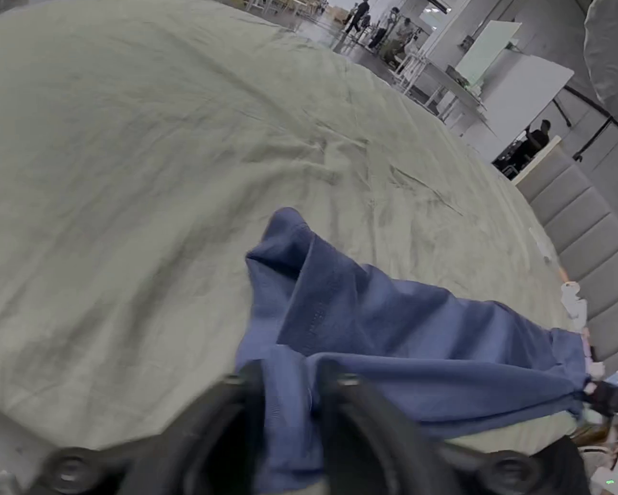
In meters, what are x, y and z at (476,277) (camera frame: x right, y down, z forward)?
(0.218, 0.039, 0.312)

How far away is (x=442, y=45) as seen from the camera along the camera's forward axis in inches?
164.68

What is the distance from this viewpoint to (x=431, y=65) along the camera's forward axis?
260.8 cm

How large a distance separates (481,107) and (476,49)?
133.1 cm

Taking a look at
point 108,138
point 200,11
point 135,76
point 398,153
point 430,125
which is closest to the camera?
point 108,138

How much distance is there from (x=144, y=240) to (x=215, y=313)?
5.9cm

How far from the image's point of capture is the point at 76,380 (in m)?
0.08

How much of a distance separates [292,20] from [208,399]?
19.530ft

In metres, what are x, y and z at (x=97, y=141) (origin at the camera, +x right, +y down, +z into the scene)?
(-0.159, -0.080, 0.155)

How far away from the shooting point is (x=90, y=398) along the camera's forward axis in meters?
0.08

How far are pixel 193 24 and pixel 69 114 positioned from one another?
1.382 feet

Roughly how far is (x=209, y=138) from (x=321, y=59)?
0.58 m

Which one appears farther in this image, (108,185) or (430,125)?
(430,125)

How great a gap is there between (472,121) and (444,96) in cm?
147.0

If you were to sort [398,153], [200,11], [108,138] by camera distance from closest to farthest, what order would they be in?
[108,138] → [398,153] → [200,11]

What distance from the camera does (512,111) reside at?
229.4 cm

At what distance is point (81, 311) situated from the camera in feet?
0.33

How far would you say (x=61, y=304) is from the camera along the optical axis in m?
0.10

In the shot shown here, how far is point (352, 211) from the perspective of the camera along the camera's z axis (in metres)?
0.25

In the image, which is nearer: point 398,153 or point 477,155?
point 398,153

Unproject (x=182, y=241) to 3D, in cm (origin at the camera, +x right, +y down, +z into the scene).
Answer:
(-7.5, -0.3, 15.1)

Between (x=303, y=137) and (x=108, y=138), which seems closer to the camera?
(x=108, y=138)

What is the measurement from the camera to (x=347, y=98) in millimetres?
468
